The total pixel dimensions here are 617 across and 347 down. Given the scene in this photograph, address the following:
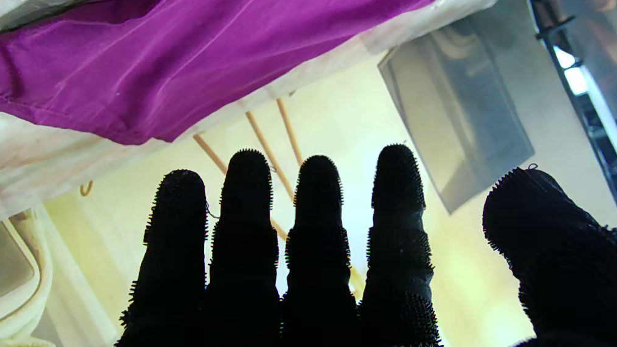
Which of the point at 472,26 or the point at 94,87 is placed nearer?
the point at 94,87

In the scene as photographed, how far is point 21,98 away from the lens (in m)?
0.180

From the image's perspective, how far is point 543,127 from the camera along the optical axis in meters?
0.886

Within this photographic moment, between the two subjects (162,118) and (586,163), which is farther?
(586,163)

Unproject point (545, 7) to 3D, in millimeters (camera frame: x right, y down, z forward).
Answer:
(895, -630, 1211)

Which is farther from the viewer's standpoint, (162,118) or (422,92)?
(422,92)

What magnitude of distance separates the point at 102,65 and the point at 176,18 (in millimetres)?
52

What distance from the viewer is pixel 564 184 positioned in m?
0.891

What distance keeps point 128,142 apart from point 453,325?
26.34 inches

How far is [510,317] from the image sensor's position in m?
0.740

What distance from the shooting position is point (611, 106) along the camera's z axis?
4.092 feet

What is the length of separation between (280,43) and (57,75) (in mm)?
179

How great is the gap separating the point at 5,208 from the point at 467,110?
0.844 metres

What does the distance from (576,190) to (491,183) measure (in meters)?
0.319

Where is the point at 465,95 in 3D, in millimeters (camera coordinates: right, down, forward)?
(378, -189, 791)

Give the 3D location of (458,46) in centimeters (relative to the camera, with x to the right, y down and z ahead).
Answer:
(36.5, -30.9, 79.6)

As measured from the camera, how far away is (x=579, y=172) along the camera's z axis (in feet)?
3.016

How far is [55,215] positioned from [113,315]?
0.517 ft

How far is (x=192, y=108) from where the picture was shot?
1.181 ft

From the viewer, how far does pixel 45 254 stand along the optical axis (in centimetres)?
45.3

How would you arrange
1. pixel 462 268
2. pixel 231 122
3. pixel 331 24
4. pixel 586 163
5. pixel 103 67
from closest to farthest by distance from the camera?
pixel 103 67 < pixel 331 24 < pixel 231 122 < pixel 462 268 < pixel 586 163

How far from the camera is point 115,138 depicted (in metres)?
0.302

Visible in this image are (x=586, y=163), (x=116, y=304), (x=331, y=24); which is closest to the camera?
(x=331, y=24)
